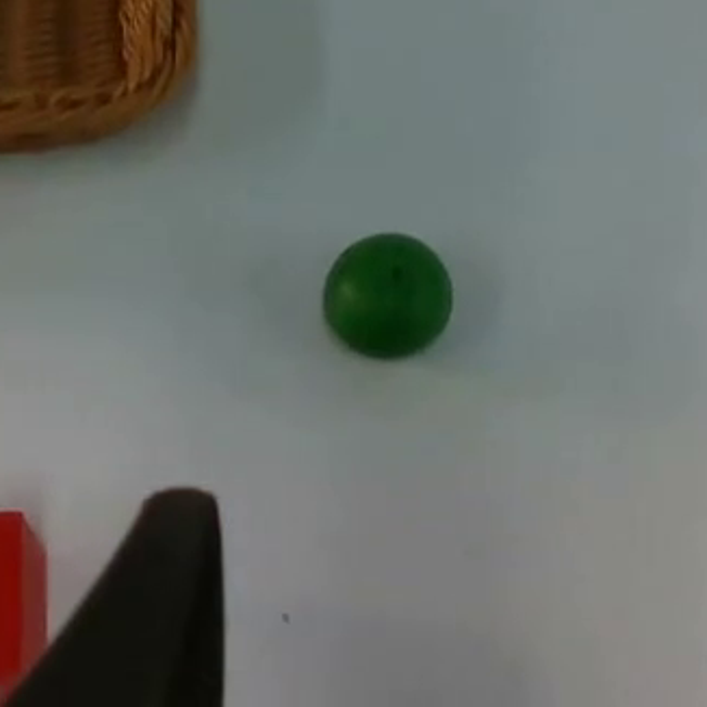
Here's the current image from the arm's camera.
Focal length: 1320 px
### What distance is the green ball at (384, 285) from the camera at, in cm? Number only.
44.3

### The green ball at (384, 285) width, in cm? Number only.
4.4

